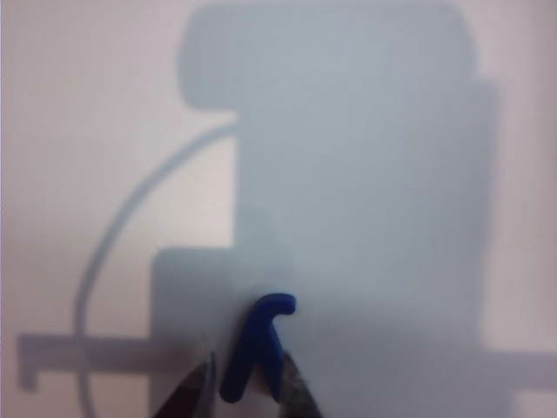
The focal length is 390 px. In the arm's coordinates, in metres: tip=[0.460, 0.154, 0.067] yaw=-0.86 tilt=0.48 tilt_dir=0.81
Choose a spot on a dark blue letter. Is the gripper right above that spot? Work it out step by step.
Dark blue letter: at (258, 344)
Where the gripper would land: (259, 324)
Gap right in the image ≈ 0.000 m
Gap up in the image ≈ -0.006 m
Image right, in the arm's axes = (cos(yaw), sin(yaw)) = (cos(-0.86), sin(-0.86)) = (0.652, -0.758)
Image up, in the arm's axes = (-sin(yaw), cos(yaw)) = (0.758, 0.652)
Move = gap right × image right + gap up × image up = 0.000 × (0.652, -0.758) + (-0.006) × (0.758, 0.652) = (-0.005, -0.004) m
Target = tip + move = (0.460, 0.154) + (-0.005, -0.004) = (0.455, 0.150) m
Length of the move = √((-0.005)² + (-0.004)²) = 0.006 m
Lined up (within 0.02 m)? 0.006 < 0.02, so yes
